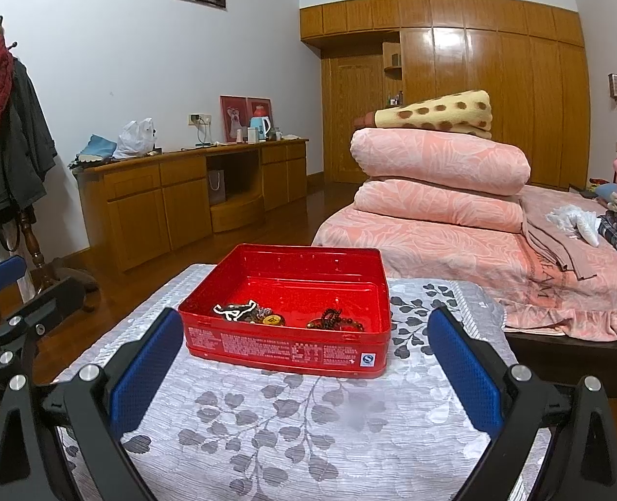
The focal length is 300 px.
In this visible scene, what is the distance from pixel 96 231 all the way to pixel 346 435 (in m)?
1.851

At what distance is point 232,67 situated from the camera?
2415 millimetres

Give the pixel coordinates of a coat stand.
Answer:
(36,253)

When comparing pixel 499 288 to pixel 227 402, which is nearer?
pixel 227 402

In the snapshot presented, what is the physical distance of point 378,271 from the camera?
497mm

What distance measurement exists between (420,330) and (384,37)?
3831 millimetres

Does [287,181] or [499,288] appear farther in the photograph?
[287,181]

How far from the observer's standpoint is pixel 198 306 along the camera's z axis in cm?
38.4

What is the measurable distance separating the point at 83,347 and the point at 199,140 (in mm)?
1894

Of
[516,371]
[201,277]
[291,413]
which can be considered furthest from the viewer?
[201,277]

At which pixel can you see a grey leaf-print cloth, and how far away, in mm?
(285, 440), 243 mm

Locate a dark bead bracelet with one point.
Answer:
(333, 321)

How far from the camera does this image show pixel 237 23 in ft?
7.441

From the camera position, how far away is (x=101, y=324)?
115.9 cm

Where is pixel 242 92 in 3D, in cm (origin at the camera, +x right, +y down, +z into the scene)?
(-65.8, -156.1, 261.3)

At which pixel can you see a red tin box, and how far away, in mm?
(285,347), 314 mm

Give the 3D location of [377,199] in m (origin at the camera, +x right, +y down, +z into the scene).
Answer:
(0.245, -0.179, 1.039)

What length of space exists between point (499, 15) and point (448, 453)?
3813 millimetres

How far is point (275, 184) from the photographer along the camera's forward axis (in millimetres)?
2601

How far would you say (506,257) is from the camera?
73.3 cm

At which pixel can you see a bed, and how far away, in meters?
[523, 269], 0.679 meters

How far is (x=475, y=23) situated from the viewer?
2.173 m
